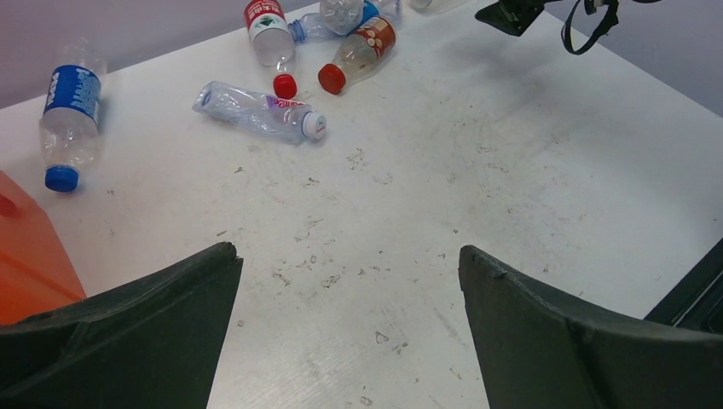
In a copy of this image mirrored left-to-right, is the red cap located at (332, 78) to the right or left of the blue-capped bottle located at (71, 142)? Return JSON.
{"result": "left"}

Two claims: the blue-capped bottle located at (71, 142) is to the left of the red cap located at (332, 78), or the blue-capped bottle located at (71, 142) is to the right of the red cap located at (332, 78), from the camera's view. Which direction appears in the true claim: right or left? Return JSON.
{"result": "left"}

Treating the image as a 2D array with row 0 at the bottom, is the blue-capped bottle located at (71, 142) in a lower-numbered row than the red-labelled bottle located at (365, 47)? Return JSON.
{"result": "yes"}

